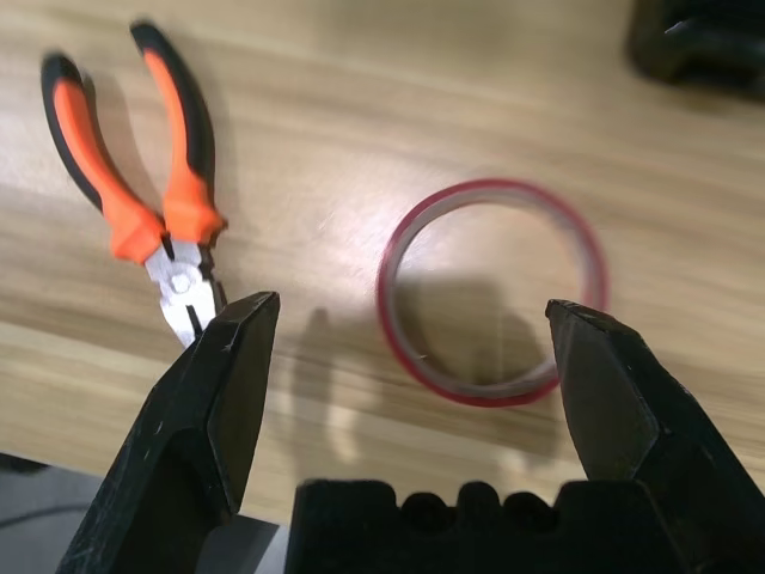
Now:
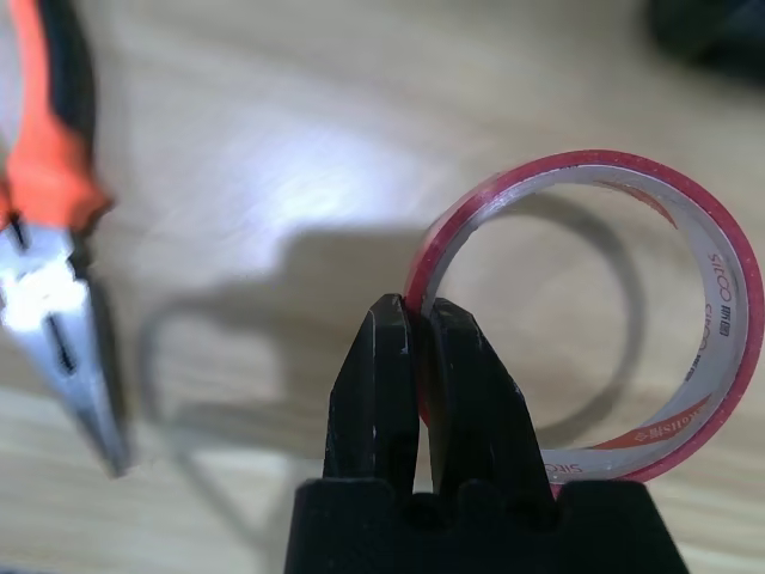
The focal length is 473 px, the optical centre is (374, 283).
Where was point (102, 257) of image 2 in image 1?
[220, 263]
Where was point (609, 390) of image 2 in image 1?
hidden
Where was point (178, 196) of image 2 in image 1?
[271, 217]
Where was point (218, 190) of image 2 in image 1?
[298, 210]
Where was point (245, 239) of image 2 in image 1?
[319, 245]
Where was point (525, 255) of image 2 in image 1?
[539, 245]
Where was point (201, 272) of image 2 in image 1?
[289, 271]
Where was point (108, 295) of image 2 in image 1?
[224, 290]
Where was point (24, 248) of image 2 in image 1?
[171, 259]
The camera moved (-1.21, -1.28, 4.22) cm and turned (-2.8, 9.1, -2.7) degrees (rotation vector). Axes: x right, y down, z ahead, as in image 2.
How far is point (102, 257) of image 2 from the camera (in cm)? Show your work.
Match in image 1: (220, 263)
Lens distortion: small
Without the rotation = (220, 263) rotated by (2.8, -9.1, 2.7) degrees = (133, 228)
Disparity in x = 133 - 102 = 31 px
Pixels from centre = 133 - 374 = -241 px
Depth = (focal length · move right - pixels from centre · move ahead) / disparity = (473 · (-1.21) - (-241) · 4.22) / 31 = (-572.33 - (-1017.02)) / 31 = 444.69 / 31 = 14.3 cm
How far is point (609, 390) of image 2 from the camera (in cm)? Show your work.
Match in image 1: hidden, so can't triangulate
Depth by eye ≈ 15.5 cm
